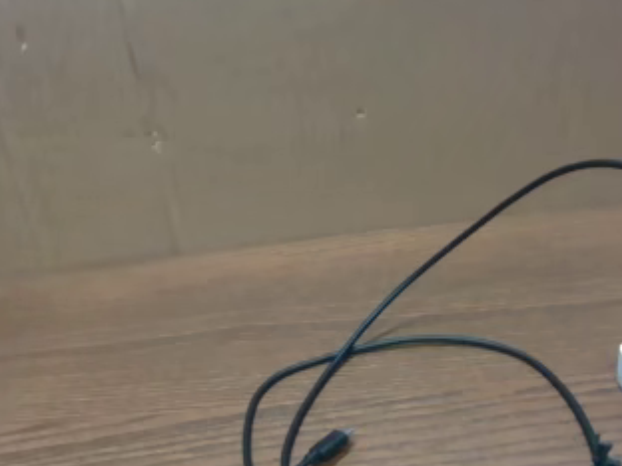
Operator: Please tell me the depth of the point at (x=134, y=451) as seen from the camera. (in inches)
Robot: 15.0 in
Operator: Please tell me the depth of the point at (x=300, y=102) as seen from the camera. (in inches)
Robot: 23.2 in
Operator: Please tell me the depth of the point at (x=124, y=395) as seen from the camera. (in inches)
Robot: 17.1 in
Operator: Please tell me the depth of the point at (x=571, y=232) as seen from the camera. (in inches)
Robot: 22.4 in
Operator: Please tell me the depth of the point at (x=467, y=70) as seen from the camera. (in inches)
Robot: 22.6 in
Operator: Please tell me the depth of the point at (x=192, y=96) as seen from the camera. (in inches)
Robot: 23.3 in
